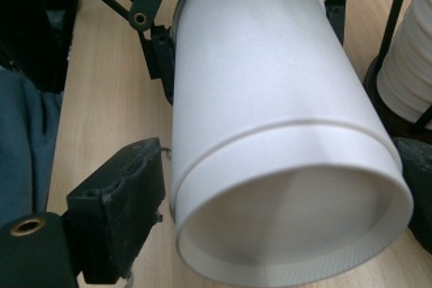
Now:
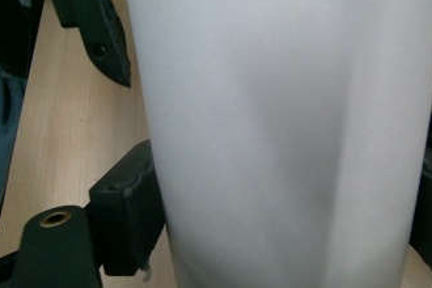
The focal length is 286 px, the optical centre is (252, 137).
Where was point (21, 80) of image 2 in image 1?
[54, 95]
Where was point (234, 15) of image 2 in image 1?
[255, 58]
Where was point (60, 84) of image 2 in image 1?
[92, 98]
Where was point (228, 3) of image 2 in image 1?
[251, 50]
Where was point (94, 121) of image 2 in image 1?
[123, 130]
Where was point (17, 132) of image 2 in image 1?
[56, 141]
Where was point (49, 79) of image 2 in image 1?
[81, 94]
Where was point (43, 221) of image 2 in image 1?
on the gripper
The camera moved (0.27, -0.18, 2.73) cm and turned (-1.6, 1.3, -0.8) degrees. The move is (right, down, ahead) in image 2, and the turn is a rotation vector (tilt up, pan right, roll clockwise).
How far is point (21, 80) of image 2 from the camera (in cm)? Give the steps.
In image 1: (54, 95)
Lens distortion: small
Without the rotation = (54, 95) rotated by (1.6, -1.3, 0.8) degrees = (44, 83)
Parallax in x = 44 - 21 = 23 px
Pixels from centre = 44 - 252 = -208 px
Depth = (focal length · move right - pixels from centre · move ahead) / parallax = (286 · 0.27 - (-208) · 2.73) / 23 = (77.22 - (-567.84)) / 23 = 645.06 / 23 = 28.0 cm
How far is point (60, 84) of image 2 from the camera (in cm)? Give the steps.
In image 1: (92, 98)
Lens distortion: small
Without the rotation = (92, 98) rotated by (1.6, -1.3, 0.8) degrees = (83, 87)
Parallax in x = 83 - 60 = 23 px
Pixels from centre = 83 - 252 = -169 px
Depth = (focal length · move right - pixels from centre · move ahead) / parallax = (286 · 0.27 - (-169) · 2.73) / 23 = (77.22 - (-461.37)) / 23 = 538.59 / 23 = 23.4 cm
